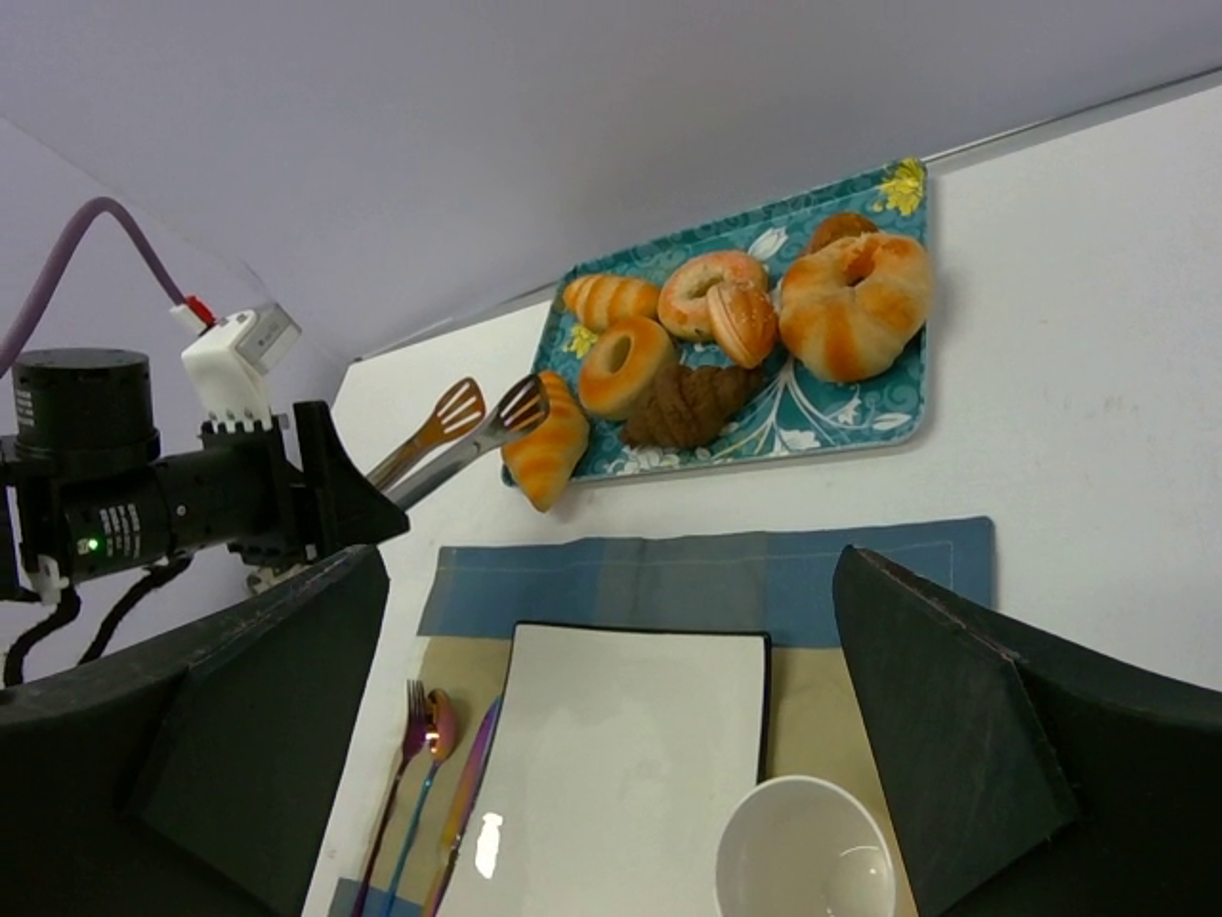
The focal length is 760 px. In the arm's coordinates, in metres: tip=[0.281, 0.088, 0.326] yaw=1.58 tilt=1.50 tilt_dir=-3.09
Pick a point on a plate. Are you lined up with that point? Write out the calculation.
Plate: at (804, 415)
Spot straight below the gripper: (976, 822)
Gap right in the picture ≈ -0.044 m
Gap up in the picture ≈ 0.274 m
Picture right, in the arm's axes = (cos(yaw), sin(yaw)) = (cos(1.58), sin(1.58)) = (-0.009, 1.000)
Picture up, in the arm's axes = (-sin(yaw), cos(yaw)) = (-1.000, -0.009)
Move = gap right * picture right + gap up * picture up = -0.044 * (-0.009, 1.000) + 0.274 * (-1.000, -0.009) = (-0.274, -0.046) m
New position = tip + move = (0.281, 0.088) + (-0.274, -0.046) = (0.007, 0.042) m
Distance to move = sqrt((-0.274)^2 + (-0.046)^2) = 0.278 m
Lined up (within 0.02 m)? 0.278 >= 0.02, so no
